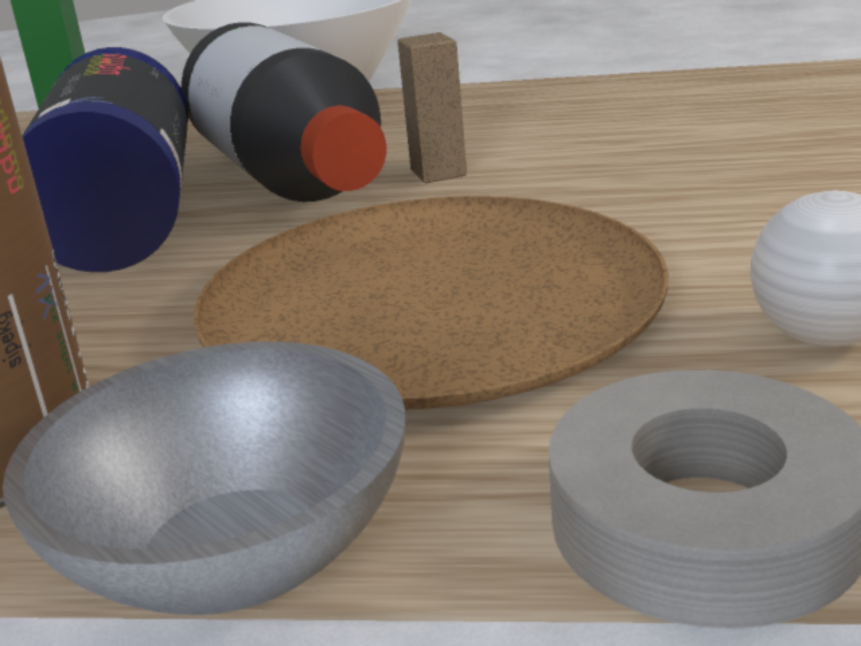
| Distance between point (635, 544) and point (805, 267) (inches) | 4 |
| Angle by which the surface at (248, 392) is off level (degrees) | 64 |
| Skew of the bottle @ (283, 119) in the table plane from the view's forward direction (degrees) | 24 |
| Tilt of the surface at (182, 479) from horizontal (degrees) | 44 |
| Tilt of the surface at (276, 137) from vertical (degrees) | 10 |
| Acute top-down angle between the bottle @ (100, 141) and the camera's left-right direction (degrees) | 80 |
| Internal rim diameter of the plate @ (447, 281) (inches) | 6 |
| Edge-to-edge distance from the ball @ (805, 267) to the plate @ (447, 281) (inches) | 1 |
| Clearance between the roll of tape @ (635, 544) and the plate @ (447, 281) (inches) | 1 |
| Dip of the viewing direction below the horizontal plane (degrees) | 26 |
